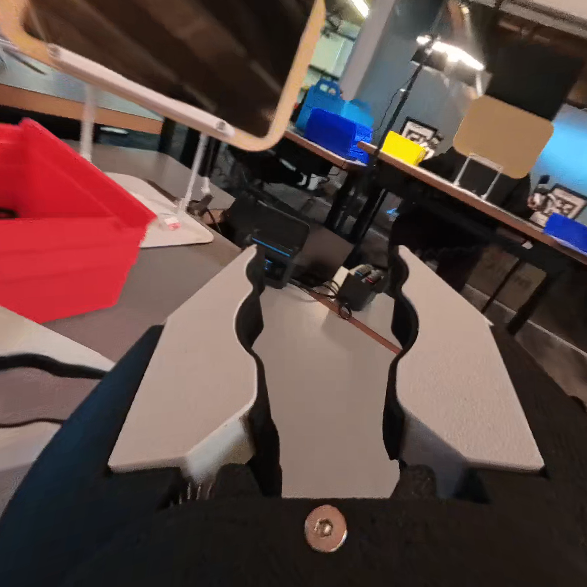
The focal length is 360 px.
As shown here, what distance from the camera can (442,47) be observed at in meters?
1.37

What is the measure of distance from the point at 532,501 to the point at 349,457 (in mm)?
276

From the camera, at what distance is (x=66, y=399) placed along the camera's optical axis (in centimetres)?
26.5

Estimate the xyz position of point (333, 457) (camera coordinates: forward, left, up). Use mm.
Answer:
(302, -36, -136)

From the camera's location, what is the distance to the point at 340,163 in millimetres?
1702

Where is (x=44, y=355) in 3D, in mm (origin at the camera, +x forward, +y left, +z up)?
(167, 105, -26)

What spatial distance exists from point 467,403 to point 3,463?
0.556 ft

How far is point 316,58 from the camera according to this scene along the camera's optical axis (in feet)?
13.11

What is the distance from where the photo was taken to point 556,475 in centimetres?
5.7

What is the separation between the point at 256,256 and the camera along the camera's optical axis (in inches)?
5.02

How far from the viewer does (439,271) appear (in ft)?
6.72

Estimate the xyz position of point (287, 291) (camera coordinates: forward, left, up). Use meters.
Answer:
(0.517, 0.005, 0.004)

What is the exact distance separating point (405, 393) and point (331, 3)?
492.0 centimetres

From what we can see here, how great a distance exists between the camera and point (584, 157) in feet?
9.44

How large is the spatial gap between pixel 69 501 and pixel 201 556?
2.6 centimetres

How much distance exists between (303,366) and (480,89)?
1748 mm

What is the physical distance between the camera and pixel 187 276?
454 millimetres
